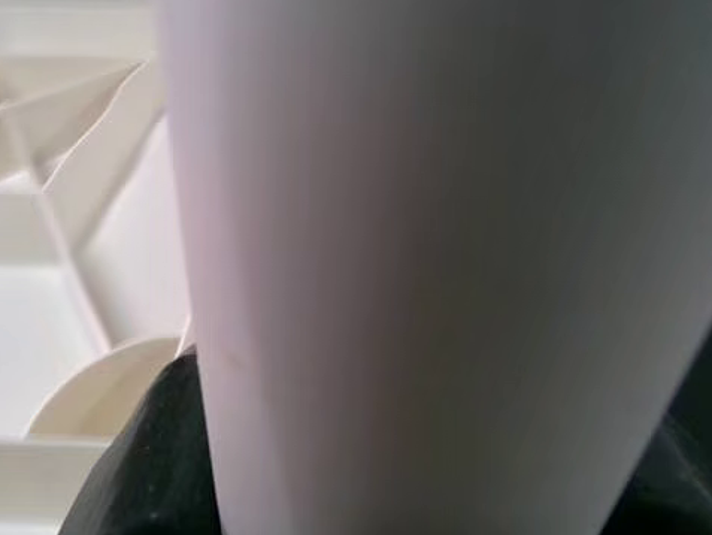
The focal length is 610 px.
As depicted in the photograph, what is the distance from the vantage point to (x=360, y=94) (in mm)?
49

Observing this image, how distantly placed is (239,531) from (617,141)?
4.9 centimetres

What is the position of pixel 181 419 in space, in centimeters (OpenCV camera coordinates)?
(-1.9, 1.6, 6.3)

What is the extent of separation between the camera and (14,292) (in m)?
0.205

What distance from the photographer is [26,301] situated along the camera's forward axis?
0.202 meters

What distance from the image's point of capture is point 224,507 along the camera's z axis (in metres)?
0.059

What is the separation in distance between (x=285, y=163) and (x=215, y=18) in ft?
0.046

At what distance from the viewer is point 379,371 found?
5.7 cm

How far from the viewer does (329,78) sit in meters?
0.049

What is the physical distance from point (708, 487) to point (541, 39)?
0.048 metres

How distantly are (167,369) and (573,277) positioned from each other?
48 mm

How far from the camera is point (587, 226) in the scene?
5.1 centimetres

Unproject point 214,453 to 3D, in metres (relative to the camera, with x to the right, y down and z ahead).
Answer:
(-0.014, 0.019, 0.059)

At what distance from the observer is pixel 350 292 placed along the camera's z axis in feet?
0.182

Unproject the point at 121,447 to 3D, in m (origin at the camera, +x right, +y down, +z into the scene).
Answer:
(-0.024, 0.019, 0.061)

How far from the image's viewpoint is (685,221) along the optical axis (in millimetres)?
53
